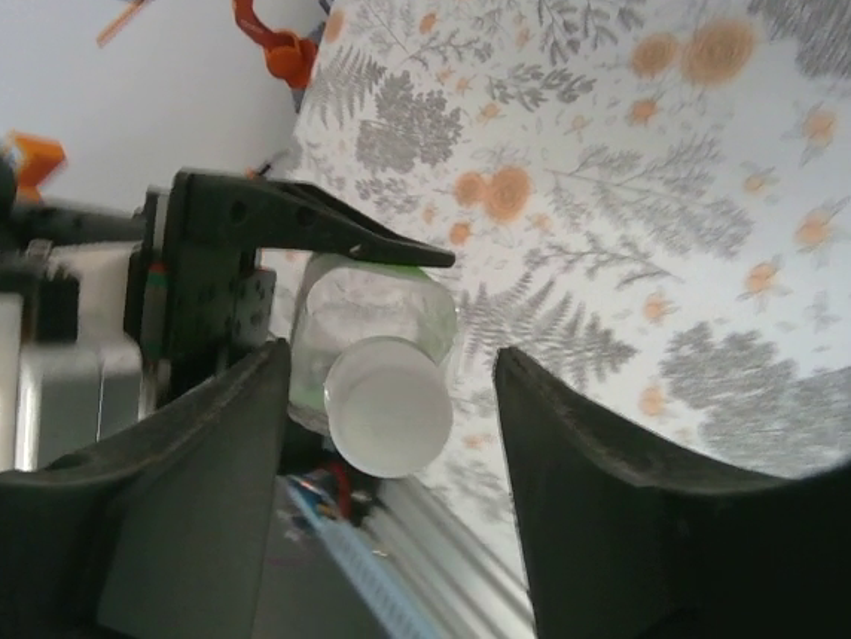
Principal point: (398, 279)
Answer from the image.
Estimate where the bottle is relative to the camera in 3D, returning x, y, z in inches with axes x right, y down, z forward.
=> (-0.3, 0.6, 7.1)
